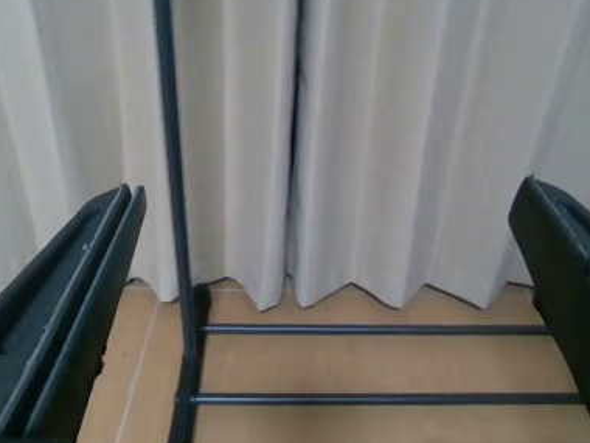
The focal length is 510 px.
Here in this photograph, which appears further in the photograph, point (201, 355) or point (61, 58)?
point (201, 355)

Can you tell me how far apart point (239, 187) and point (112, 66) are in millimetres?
307

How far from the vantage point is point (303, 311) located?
3.557 ft

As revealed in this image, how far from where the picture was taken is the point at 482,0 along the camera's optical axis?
2.572 ft

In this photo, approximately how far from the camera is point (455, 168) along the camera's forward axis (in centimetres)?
95.9

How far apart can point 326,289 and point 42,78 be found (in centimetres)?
66.7

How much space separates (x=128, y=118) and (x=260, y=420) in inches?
22.68

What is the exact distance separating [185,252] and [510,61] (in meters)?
0.607

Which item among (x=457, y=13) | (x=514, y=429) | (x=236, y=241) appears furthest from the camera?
(x=236, y=241)

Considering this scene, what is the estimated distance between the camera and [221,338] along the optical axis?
1031 mm

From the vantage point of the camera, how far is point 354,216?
101.0 cm

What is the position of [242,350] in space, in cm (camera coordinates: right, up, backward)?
(-10.3, -25.5, -100.6)

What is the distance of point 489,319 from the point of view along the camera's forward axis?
109.0 centimetres

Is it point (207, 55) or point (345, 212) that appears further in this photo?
point (345, 212)

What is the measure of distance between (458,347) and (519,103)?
49.1 cm

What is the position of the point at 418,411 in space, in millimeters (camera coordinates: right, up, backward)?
(223, -342, -915)

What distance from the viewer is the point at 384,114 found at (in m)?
0.878

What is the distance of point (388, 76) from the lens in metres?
0.842

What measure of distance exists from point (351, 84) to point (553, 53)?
0.316 meters

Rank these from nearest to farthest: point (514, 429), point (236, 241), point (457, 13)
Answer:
point (457, 13)
point (514, 429)
point (236, 241)

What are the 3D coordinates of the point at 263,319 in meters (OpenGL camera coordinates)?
(-0.066, -0.205, -1.069)

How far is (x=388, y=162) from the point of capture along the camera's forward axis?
923mm

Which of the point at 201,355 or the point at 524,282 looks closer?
the point at 201,355
